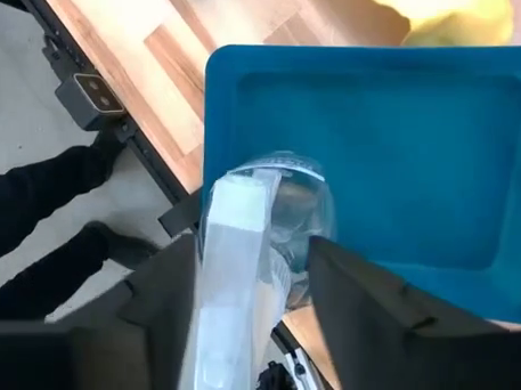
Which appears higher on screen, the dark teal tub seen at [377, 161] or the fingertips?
The dark teal tub seen at [377, 161]
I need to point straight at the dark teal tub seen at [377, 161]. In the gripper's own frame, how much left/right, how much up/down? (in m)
Right 0.129 meters; down 0.037 meters
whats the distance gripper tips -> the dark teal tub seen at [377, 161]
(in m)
Roughly 0.255 meters
